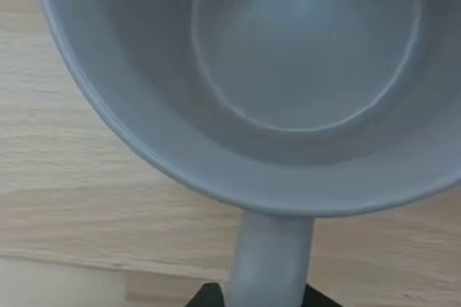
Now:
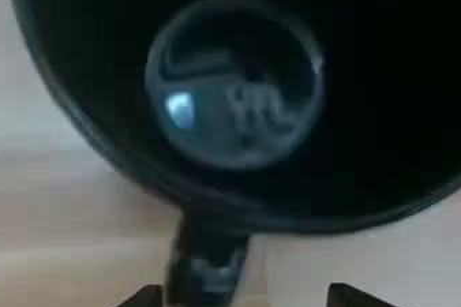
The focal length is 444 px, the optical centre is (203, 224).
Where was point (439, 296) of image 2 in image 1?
out of view
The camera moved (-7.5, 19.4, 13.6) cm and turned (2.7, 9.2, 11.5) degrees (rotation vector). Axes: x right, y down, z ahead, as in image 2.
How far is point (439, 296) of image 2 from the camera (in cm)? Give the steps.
In image 1: out of view, so can't triangulate
Depth: about 18.1 cm
